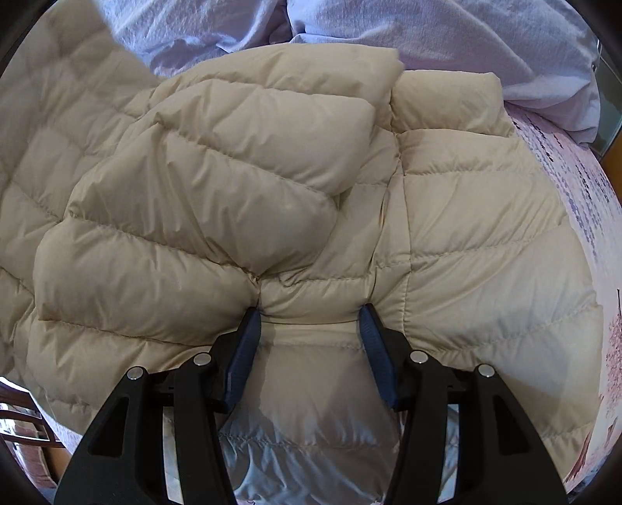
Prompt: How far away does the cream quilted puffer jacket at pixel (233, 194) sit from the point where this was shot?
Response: 3.7 inches

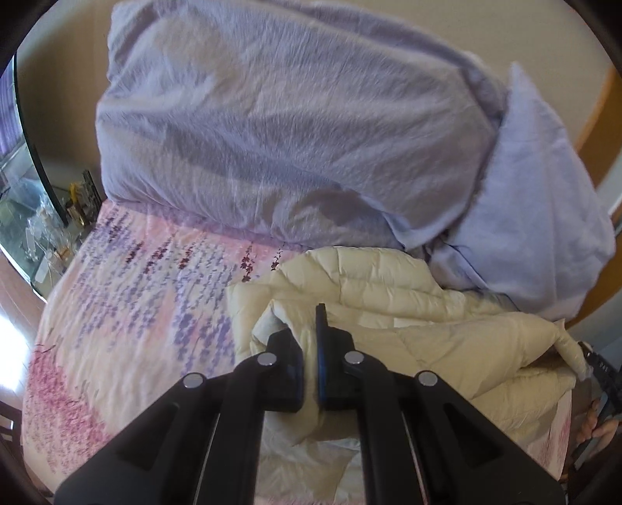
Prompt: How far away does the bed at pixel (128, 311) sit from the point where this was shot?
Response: 8.6 inches

